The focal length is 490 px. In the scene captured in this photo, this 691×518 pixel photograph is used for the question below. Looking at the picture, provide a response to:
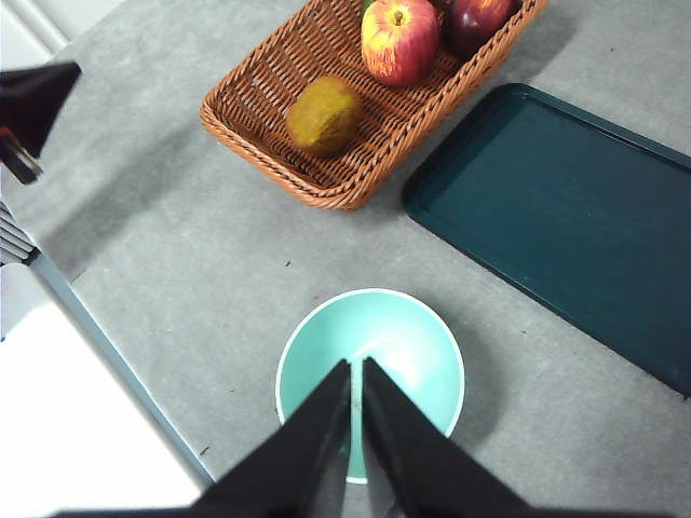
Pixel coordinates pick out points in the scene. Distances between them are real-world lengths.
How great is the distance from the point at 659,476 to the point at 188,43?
2.050 ft

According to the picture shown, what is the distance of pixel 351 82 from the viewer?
0.486 meters

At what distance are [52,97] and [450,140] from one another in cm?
32.9

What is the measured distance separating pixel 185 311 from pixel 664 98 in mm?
443

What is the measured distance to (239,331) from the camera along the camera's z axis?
0.402 meters

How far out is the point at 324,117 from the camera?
0.408m

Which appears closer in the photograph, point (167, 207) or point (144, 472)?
point (144, 472)

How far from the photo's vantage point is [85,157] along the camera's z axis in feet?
1.776

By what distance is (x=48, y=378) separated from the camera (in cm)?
42.3

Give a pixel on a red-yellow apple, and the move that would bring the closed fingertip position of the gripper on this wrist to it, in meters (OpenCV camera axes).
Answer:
(400,41), offset (0.037, -0.210, 0.285)

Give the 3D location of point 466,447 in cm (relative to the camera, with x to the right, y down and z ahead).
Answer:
(7.5, 12.7, 32.5)

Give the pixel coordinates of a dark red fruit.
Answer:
[475,19]

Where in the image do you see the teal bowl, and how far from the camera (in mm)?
[421, 336], 348 mm

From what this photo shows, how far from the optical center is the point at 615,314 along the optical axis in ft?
1.104

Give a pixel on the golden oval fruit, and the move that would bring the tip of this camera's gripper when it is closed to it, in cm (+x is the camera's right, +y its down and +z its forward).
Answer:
(325, 114), offset (-2.5, -14.9, 28.5)

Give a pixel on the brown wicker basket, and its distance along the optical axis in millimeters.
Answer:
(271, 130), 482 millimeters

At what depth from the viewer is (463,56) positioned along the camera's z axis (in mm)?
450

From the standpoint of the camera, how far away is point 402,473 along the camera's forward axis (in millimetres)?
73

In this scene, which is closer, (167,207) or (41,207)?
(167,207)

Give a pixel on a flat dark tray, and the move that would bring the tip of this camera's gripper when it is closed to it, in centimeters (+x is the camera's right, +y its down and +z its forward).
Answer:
(561, 216), offset (16.0, -6.2, 25.5)

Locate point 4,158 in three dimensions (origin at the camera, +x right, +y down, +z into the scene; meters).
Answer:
(-0.264, -0.075, 0.368)

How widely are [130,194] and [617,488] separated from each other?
0.484m

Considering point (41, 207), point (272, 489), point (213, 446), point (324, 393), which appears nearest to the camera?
point (272, 489)
